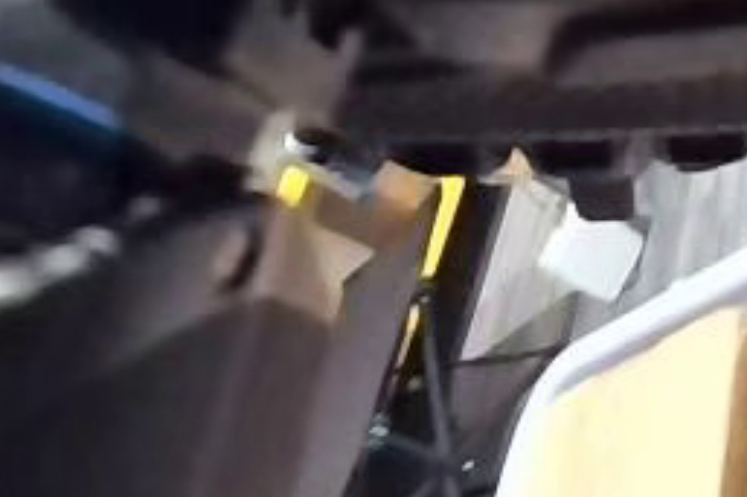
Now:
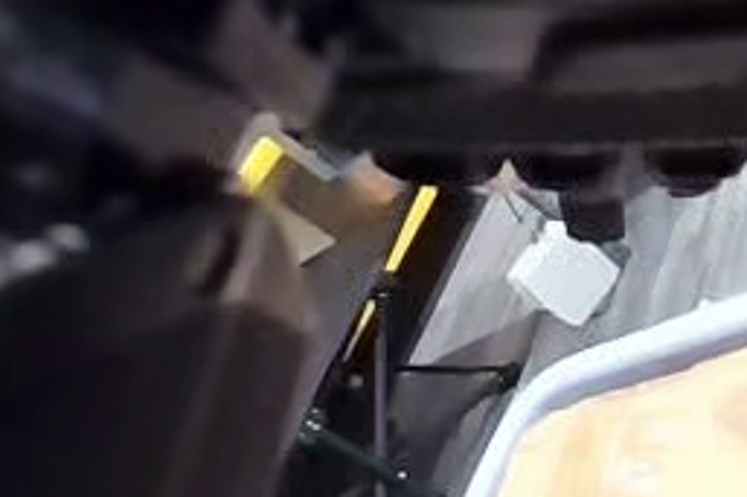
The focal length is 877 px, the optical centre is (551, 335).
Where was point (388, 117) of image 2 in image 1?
on the gripper
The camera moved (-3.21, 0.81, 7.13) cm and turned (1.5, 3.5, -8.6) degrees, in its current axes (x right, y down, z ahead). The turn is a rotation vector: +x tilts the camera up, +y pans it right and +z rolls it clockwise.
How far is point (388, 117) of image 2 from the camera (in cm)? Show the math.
Same point in image 1: it moves with the camera, so can't triangulate
Estimated depth ≈ 7.0 cm
